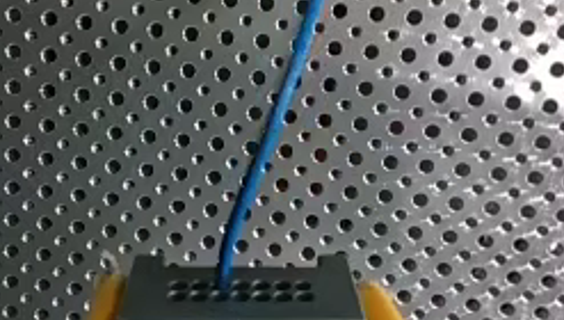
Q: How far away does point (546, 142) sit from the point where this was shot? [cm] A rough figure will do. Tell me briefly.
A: 40 centimeters from the camera.
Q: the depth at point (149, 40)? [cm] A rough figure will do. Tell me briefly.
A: Maybe 39 centimeters.
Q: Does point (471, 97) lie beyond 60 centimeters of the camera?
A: no
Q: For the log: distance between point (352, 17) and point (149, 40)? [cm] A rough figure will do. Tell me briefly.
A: approx 11 centimeters
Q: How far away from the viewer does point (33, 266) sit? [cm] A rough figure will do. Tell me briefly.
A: Roughly 41 centimeters.
